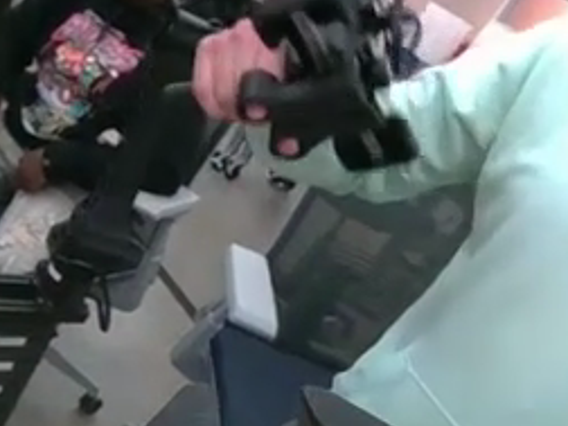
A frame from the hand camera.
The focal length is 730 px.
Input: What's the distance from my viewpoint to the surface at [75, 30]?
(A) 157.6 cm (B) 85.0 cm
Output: (A)
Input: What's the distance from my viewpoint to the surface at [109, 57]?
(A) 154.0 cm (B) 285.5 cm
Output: (A)
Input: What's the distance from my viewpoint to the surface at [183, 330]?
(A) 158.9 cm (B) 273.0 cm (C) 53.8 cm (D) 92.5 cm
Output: (B)
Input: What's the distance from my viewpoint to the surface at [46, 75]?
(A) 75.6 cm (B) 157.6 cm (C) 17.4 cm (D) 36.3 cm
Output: (B)
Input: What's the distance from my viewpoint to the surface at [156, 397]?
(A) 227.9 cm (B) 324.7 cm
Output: (A)
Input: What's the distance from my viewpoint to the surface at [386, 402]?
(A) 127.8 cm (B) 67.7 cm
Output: (B)
